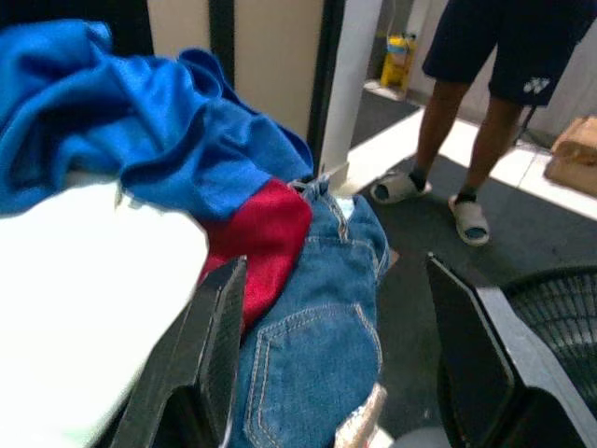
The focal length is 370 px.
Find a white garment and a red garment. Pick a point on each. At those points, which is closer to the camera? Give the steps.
White garment: at (100, 270), depth ≈ 17.1 cm
Red garment: at (268, 229), depth ≈ 22.9 cm
Compare the depths: 17.1 < 22.9
Closer to the camera: white garment
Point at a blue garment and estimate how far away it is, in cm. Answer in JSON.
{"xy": [310, 364], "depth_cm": 21.0}
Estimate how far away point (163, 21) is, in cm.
67.1
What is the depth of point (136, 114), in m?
0.210
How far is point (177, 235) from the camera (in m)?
0.186
